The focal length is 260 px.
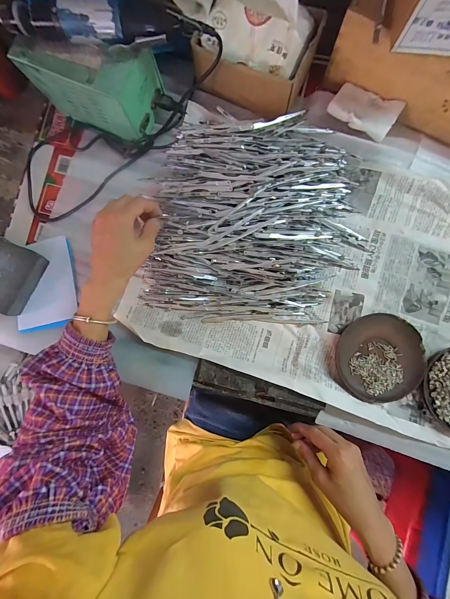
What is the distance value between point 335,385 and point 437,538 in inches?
14.36

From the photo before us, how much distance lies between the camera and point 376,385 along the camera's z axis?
358 millimetres

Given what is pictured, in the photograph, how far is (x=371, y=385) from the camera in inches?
14.12

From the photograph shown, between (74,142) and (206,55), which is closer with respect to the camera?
(206,55)

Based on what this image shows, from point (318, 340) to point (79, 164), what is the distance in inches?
17.95

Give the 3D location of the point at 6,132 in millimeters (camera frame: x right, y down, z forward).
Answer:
(-355, -271, 426)

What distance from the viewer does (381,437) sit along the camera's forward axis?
35.6 cm

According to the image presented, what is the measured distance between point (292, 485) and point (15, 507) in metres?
0.314

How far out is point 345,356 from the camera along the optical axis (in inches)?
14.17

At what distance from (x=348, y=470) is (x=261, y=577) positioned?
16.4 centimetres

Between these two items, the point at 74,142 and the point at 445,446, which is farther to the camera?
the point at 74,142

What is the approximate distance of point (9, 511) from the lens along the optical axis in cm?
22.0

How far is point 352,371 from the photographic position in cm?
36.1

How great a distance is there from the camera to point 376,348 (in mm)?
364

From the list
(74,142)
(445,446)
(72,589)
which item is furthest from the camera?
(74,142)

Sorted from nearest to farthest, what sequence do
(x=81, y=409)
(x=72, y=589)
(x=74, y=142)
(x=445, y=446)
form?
(x=72, y=589) < (x=81, y=409) < (x=445, y=446) < (x=74, y=142)

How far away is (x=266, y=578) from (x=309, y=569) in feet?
0.159

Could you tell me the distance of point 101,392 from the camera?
30.2 cm

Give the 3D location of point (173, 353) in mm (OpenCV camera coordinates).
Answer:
(-73, 78, 373)

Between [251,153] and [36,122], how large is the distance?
35.8 cm

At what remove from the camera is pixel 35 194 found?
0.413 meters

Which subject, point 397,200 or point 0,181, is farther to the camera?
point 0,181

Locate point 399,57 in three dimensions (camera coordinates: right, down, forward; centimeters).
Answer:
(21.3, -29.6, 32.0)
